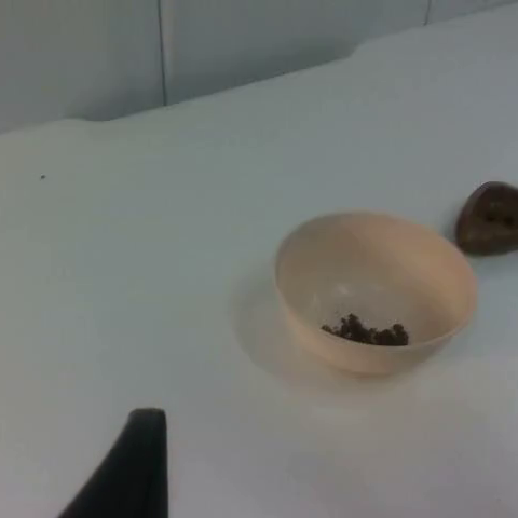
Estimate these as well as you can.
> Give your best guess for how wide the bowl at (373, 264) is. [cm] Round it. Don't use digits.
fourteen centimetres
